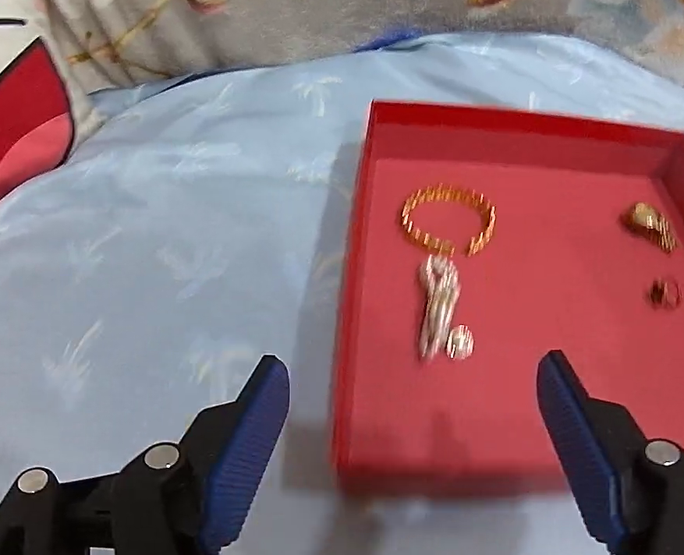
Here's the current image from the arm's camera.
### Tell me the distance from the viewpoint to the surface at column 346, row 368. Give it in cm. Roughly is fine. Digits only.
20

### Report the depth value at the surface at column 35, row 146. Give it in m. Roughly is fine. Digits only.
0.33

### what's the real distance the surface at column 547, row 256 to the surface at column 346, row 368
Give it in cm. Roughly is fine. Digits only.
15

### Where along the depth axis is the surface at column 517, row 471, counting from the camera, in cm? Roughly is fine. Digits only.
15

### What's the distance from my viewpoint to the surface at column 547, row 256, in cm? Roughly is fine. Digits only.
27

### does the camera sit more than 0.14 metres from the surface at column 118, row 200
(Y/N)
Y

